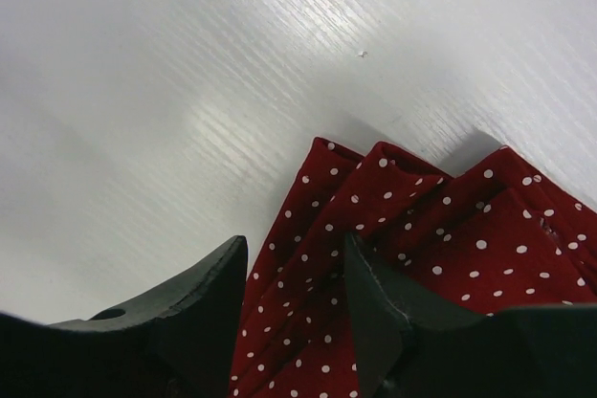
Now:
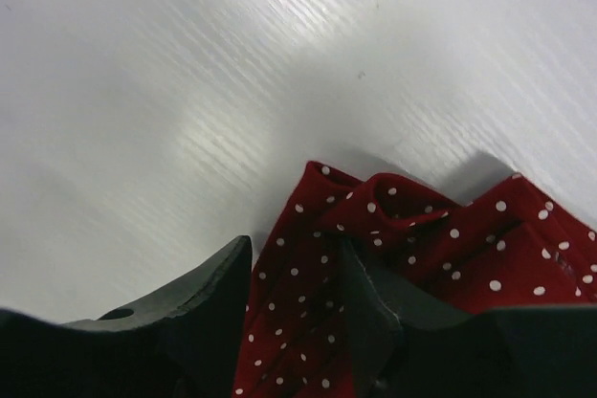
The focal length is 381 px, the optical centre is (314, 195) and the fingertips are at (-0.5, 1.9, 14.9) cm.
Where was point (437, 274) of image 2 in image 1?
[431, 237]
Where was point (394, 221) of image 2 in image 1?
[393, 194]
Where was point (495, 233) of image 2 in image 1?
[483, 200]
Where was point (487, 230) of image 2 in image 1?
[475, 194]
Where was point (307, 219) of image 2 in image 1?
[312, 190]
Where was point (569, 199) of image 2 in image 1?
[559, 174]
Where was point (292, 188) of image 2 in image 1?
[301, 163]
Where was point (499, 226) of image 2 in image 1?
[487, 192]
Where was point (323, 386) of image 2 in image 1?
[326, 341]
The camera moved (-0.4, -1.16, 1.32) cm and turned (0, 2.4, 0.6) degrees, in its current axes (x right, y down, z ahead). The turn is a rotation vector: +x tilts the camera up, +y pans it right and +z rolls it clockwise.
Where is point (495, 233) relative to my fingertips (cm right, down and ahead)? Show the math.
Match in image 1: (483, 200)
Lens distortion: small
With the camera's turn undone = (483, 200) rotated by (0, -2.4, -0.6) degrees = (464, 198)
Disparity in y = 198 - 233 = -35 px
Pixels from centre = 198 - 195 = 3 px
Depth = (focal length * move down - pixels from centre * move ahead) / disparity = (381 * (-1.16) - 3 * 1.32) / (-35) = (-441.96 - 3.96) / (-35) = -445.92 / (-35) = 12.7 cm
Right of the camera = (x - centre x) * depth / focal length = (495 - 314) * 12.7 / 381 = 6.0 cm
Down from the camera = (y - centre y) * depth / focal length = (233 - 195) * 12.7 / 381 = 1.3 cm
Offset = (right, down, depth) - fingertips = (6.0, 1.3, 12.7) - (-0.5, 1.9, 14.9) = (6.5, -0.6, -2.2) cm
Would closing now pinch that exact spot? no
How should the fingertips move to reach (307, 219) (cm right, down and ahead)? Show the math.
Match in image 1: (312, 190)
Lens distortion: small
With the camera's turn undone = (312, 190) rotated by (0, -2.4, -0.6) degrees = (296, 190)
Disparity in y = 190 - 219 = -29 px
Pixels from centre = 190 - 195 = -5 px
Depth = (focal length * move down - pixels from centre * move ahead) / disparity = (381 * (-1.16) - (-5) * 1.32) / (-29) = (-441.96 - (-6.6)) / (-29) = -435.36 / (-29) = 15.0 cm
Right of the camera = (x - centre x) * depth / focal length = (307 - 314) * 15.0 / 381 = -0.3 cm
Down from the camera = (y - centre y) * depth / focal length = (219 - 195) * 15.0 / 381 = 0.9 cm
Offset = (right, down, depth) - fingertips = (-0.3, 0.9, 15.0) - (-0.5, 1.9, 14.9) = (0.2, -1.0, 0.1) cm
Would closing now pinch that exact spot? maybe
